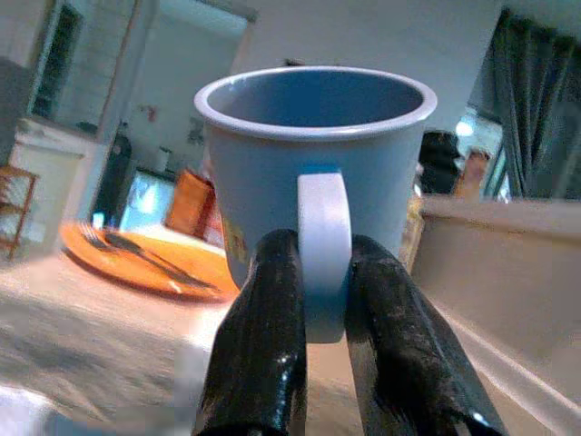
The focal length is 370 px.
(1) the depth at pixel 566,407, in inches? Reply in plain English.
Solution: Along the camera's viewing axis, pixel 566,407 is 14.5 in out.
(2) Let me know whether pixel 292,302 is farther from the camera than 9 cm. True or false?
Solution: false
